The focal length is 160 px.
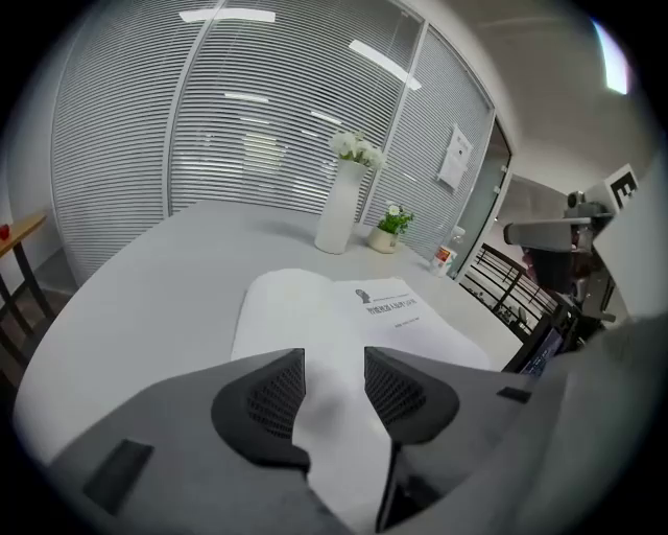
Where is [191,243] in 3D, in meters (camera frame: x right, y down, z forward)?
(-0.329, -0.057, 0.285)

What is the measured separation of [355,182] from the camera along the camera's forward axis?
361 mm

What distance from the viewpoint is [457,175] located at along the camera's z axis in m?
1.04

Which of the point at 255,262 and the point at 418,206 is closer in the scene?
the point at 255,262

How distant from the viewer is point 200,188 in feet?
1.91

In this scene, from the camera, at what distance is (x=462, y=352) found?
20.1 cm

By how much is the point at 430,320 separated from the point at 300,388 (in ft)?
0.87

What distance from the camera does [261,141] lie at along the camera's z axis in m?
0.58

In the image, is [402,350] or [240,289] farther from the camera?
[240,289]

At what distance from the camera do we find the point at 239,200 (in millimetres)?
693

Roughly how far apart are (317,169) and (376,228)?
1.592ft

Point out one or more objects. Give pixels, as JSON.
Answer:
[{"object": "page", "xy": [312, 304]}]

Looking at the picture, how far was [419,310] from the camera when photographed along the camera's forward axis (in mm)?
278

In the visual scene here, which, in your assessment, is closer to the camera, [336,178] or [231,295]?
[231,295]

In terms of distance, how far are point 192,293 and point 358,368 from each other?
251 mm

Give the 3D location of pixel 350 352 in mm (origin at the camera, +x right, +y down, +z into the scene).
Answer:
(18, 101, 176)

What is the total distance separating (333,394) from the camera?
12.9 centimetres

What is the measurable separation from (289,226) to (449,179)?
135.4 cm
